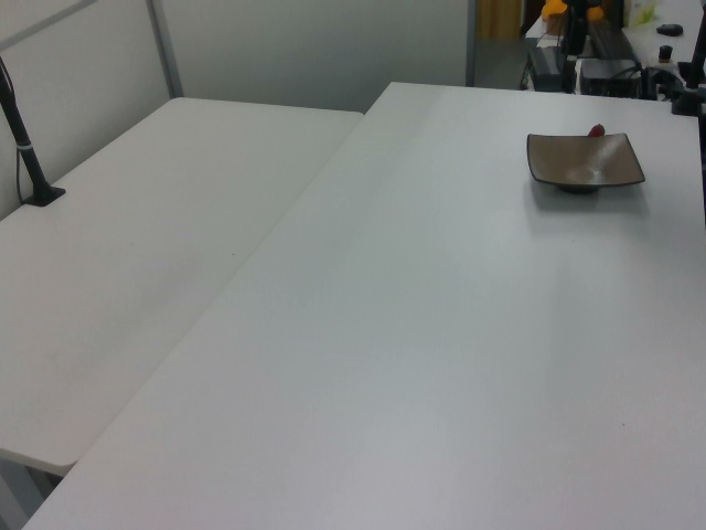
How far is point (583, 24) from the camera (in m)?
1.192
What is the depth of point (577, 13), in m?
1.211
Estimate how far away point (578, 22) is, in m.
1.193
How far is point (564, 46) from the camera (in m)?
1.332
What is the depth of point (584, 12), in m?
1.208
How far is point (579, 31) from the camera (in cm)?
119.9
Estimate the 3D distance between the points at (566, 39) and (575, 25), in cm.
4.6
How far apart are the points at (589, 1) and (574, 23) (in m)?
0.049
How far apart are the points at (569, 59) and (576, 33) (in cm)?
4.9
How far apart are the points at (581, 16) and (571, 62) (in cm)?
8.2
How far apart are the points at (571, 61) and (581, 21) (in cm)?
7.6
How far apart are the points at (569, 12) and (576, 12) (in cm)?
4.9
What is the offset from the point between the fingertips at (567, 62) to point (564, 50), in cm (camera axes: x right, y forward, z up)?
0.3, 3.0, 3.3
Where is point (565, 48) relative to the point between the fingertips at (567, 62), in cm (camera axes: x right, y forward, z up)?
0.4, 2.7, 3.6
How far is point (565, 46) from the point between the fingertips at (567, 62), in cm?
4.6
